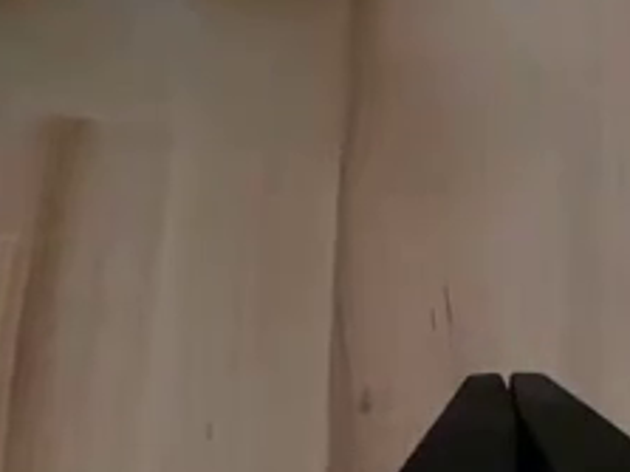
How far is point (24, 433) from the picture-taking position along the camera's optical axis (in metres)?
0.230

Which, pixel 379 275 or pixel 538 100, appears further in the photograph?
pixel 538 100

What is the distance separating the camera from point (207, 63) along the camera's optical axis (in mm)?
270

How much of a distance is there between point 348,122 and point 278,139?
21 mm

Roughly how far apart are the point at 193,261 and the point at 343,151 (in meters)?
0.053

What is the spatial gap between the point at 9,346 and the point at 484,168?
0.137 metres

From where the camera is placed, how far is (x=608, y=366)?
245mm

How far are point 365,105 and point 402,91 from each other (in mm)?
12

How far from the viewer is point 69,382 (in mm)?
235

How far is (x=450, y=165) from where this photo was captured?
0.865ft

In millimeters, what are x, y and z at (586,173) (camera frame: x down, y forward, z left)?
(-18, 266, -81)

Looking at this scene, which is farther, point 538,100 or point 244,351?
point 538,100

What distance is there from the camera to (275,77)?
0.270 meters

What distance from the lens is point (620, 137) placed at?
0.271m

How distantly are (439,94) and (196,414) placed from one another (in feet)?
0.380

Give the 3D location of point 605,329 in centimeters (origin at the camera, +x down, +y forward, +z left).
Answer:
(2.6, 24.9, -8.2)

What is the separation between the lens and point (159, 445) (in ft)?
0.758

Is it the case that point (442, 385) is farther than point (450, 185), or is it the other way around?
point (450, 185)

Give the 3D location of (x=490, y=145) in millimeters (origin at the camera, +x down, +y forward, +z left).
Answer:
(-27, 267, -52)

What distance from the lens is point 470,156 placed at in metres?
0.265

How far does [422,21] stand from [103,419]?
148 mm
